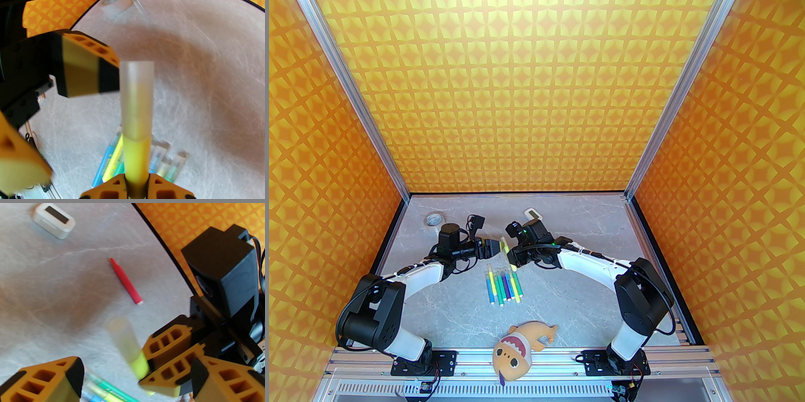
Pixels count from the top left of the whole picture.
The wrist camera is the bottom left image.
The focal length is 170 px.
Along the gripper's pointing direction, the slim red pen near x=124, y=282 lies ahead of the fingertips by 0.267 metres.
